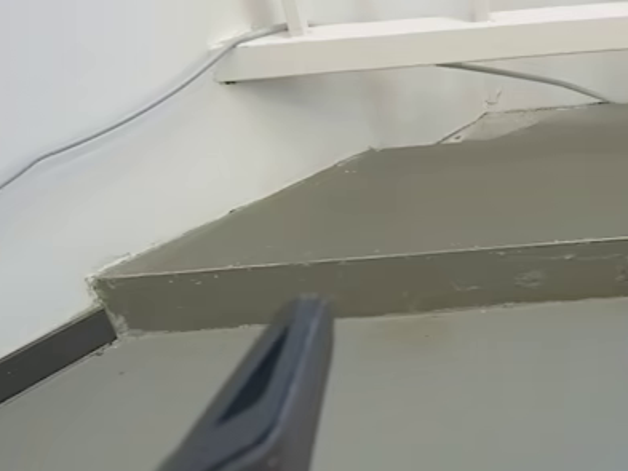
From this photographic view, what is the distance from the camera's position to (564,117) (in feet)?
3.264

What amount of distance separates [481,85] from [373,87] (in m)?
0.147

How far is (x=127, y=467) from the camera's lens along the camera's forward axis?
0.721 metres

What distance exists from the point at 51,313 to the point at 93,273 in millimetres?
56

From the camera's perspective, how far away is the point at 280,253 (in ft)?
2.739

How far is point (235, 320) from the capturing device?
2.814ft

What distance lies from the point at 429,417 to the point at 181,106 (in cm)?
40.3

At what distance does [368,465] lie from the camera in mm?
663

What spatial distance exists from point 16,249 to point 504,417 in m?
0.481

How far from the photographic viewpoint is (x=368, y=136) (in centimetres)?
100.6

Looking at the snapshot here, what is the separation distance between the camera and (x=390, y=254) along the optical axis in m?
0.800

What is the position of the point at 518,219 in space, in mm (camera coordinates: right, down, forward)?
(216, -19, 810)

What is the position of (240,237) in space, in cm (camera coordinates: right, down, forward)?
(-7.7, 0.1, 87.6)

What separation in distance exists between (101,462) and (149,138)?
0.318m

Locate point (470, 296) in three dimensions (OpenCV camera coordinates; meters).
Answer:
(0.163, 0.062, 0.803)

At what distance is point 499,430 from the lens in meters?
0.665

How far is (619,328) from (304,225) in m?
0.354

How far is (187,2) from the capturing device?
799 millimetres
